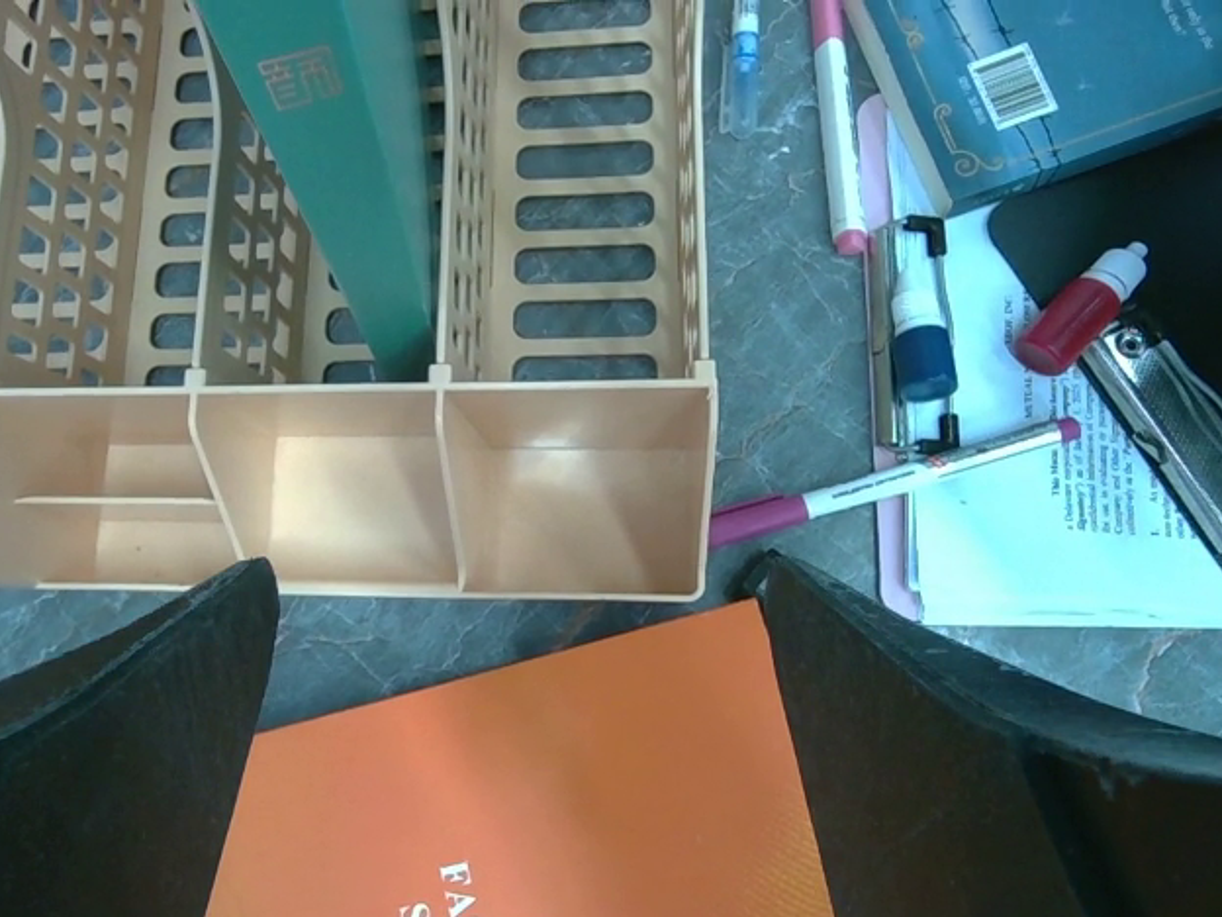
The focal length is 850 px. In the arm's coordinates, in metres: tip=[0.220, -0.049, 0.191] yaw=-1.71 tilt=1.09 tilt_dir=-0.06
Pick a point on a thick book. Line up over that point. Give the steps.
Thick book: at (561, 798)
Where the gripper would land: (592, 616)
Gap right in the picture ≈ -0.009 m
Gap up in the picture ≈ -0.061 m
Picture right, in the arm's axes = (cos(yaw), sin(yaw)) = (cos(-1.71), sin(-1.71)) = (-0.139, -0.990)
Picture up, in the arm's axes = (-sin(yaw), cos(yaw)) = (0.990, -0.139)
Move = gap right × picture right + gap up × picture up = -0.009 × (-0.139, -0.990) + (-0.061) × (0.990, -0.139) = (-0.059, 0.017) m
Goal = tip + move = (0.220, -0.049) + (-0.059, 0.017) = (0.161, -0.032) m
Length of the move = √((-0.059)² + 0.017²) = 0.061 m
Lined up to begin with (within 0.02 m)? 0.061 ≥ 0.02, so no
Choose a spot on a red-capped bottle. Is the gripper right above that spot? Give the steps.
Red-capped bottle: at (1085, 308)
Where the gripper would land: (592, 616)
Gap right in the picture ≈ 0.184 m
Gap up in the picture ≈ 0.108 m
Picture right, in the arm's axes = (cos(yaw), sin(yaw)) = (cos(-1.71), sin(-1.71)) = (-0.139, -0.990)
Picture up, in the arm's axes = (-sin(yaw), cos(yaw)) = (0.990, -0.139)
Move = gap right × picture right + gap up × picture up = 0.184 × (-0.139, -0.990) + 0.108 × (0.990, -0.139) = (0.081, -0.197) m
Goal = tip + move = (0.220, -0.049) + (0.081, -0.197) = (0.301, -0.246) m
Length of the move = √(0.081² + (-0.197)²) = 0.213 m
Lined up (within 0.02 m)? 0.213 ≥ 0.02, so no
